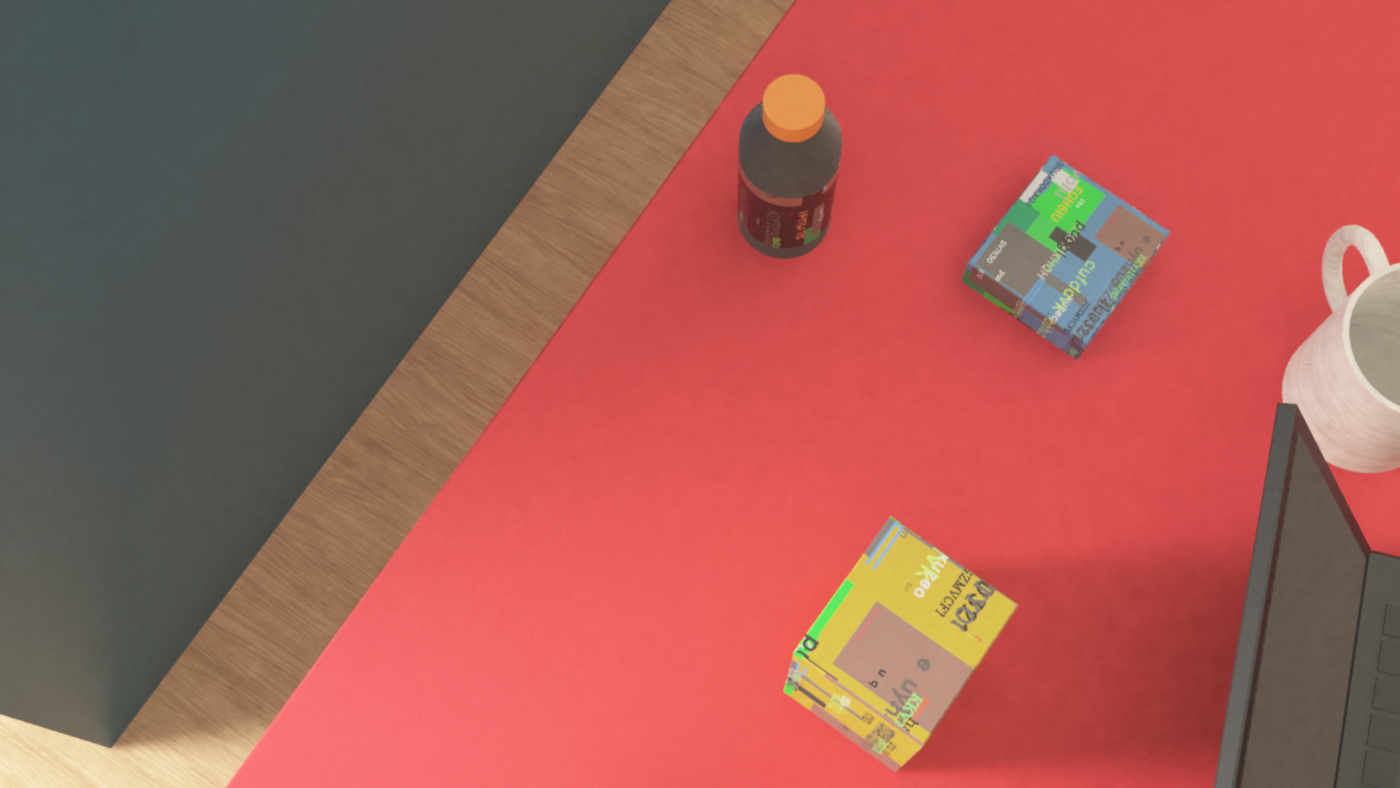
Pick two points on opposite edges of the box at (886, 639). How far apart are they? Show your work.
True size ≈ 6.8 cm
Edges: (830, 601), (960, 690)
Apparent size = sqrt((960 - 830)^2 + (690 - 601)^2) = 158 px
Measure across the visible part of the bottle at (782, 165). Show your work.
True size ≈ 5.0 cm
Edges: (738, 165), (838, 167)
Apparent size = sqrt((838 - 738)^2 + (167 - 165)^2) = 100 px
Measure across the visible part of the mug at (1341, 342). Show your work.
True size ≈ 12.4 cm
Edges: (1341, 228), (1341, 467)
Apparent size = 467 - 228 = 239 px
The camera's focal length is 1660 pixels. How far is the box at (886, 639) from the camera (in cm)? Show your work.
Distance = focal length * true size / apparent size = 1660 * 6.8 / 158 = 71.4 cm
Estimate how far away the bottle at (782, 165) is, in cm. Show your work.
Distance = focal length * true size / apparent size = 1660 * 5.0 / 100 = 83.0 cm
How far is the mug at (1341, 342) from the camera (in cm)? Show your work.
Distance = focal length * true size / apparent size = 1660 * 12.4 / 239 = 86.1 cm
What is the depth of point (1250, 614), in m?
0.672
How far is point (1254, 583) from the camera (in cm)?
67.6
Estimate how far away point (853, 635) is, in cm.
72.8
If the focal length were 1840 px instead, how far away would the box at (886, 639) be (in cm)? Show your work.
Distance = focal length * true size / apparent size = 1840 * 6.8 / 158 = 79.2 cm
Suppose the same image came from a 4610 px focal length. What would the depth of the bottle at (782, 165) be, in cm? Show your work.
Distance = focal length * true size / apparent size = 4610 * 5.0 / 100 = 230.5 cm
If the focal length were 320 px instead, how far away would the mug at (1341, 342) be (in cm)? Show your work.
Distance = focal length * true size / apparent size = 320 * 12.4 / 239 = 16.6 cm
